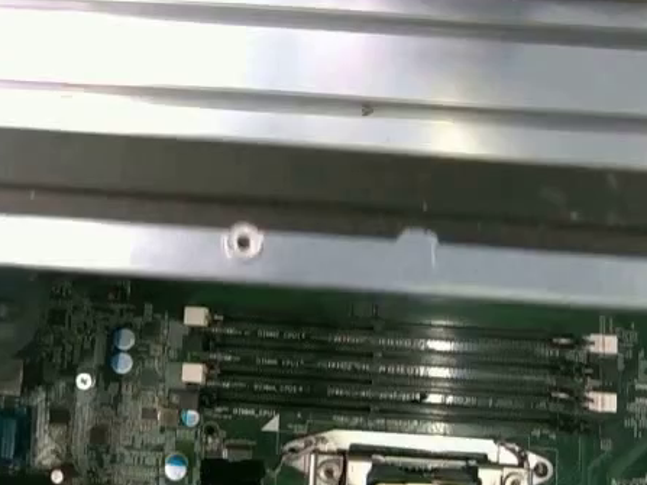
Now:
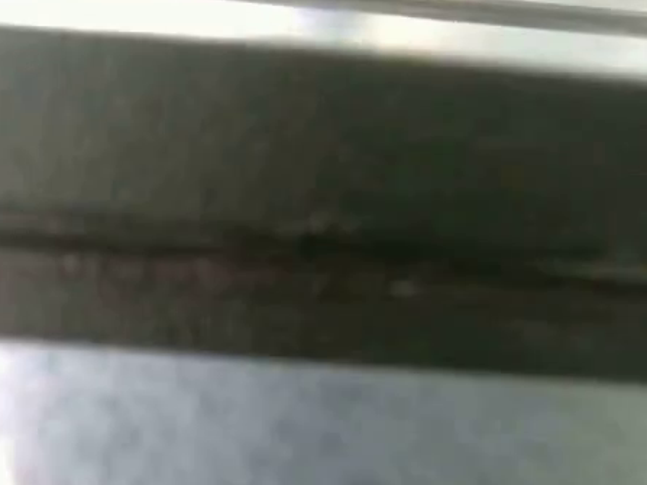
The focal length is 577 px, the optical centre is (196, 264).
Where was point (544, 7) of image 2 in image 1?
out of view
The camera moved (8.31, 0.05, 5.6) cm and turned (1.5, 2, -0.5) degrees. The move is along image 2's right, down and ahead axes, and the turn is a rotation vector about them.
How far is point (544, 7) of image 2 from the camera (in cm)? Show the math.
In image 1: out of view, so can't triangulate
Depth by eye ≈ 20.9 cm
